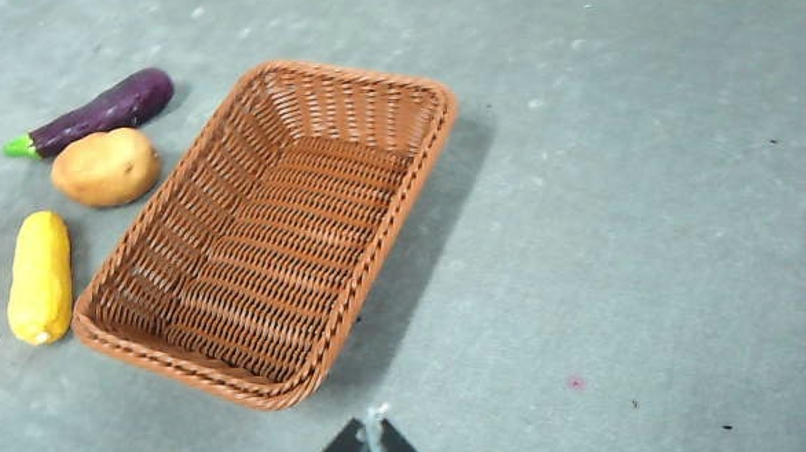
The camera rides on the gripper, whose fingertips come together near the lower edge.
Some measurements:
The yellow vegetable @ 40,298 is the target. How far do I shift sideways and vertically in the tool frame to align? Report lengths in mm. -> left by 256mm; down by 91mm
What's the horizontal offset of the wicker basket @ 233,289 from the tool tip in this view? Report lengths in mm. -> left by 111mm
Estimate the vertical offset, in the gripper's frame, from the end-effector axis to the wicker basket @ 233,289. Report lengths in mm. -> down by 86mm
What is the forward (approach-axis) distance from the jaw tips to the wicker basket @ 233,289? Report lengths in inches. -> 13.4in
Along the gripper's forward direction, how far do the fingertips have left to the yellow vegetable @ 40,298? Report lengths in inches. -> 13.1in
